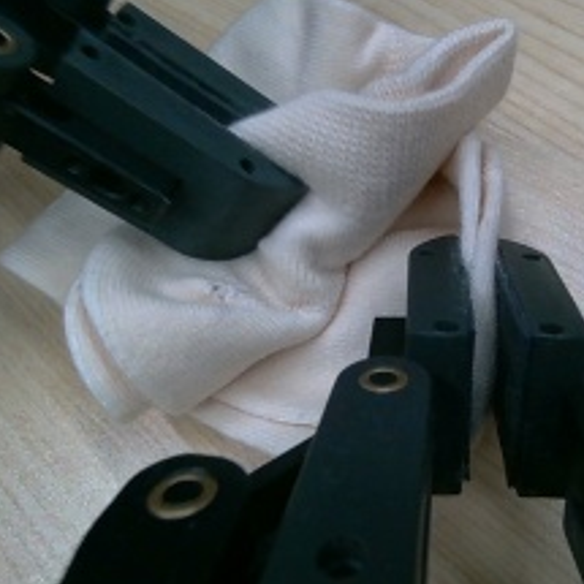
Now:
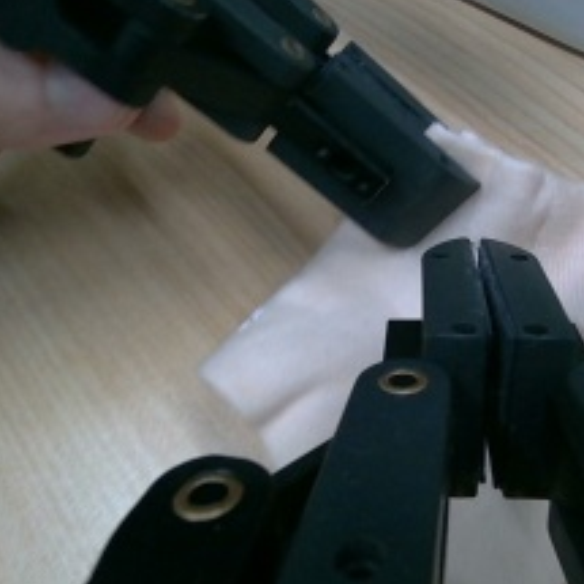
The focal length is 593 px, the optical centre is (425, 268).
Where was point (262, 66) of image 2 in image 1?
moved
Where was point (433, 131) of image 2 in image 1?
moved
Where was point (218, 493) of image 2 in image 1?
on the gripper
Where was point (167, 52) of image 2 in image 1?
out of view
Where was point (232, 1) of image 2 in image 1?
moved
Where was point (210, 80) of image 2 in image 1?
moved
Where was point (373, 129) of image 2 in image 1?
moved
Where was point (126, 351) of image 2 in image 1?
out of view
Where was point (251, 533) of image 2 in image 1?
on the gripper
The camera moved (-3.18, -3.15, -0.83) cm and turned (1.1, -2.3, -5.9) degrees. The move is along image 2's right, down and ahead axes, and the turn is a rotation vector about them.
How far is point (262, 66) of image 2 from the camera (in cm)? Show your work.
In image 1: it moved, so can't triangulate
Estimated depth ≈ 10.3 cm
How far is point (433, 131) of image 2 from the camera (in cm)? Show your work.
In image 1: it moved, so can't triangulate
Estimated depth ≈ 12.7 cm
